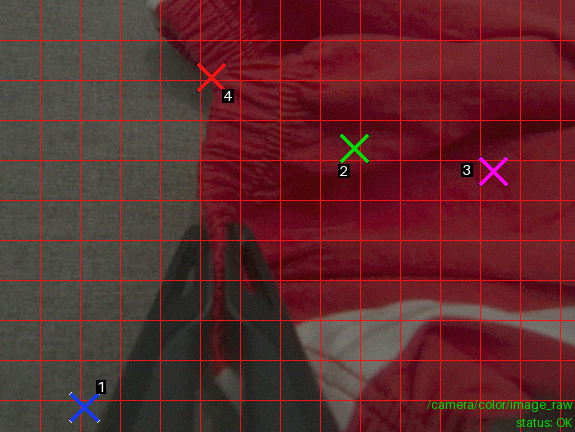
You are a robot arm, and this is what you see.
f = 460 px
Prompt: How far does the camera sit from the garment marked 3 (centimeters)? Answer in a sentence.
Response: I'd estimate 13.9 centimeters.

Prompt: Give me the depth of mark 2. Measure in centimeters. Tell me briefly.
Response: Close to 12.7 centimeters.

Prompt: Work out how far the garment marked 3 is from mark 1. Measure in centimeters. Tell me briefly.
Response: Estimated: 12.3 centimeters.

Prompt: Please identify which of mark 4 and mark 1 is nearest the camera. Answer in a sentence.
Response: Mark 1 is closer to the camera.

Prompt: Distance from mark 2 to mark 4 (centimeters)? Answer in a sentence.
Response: That's roughly 4.9 centimeters.

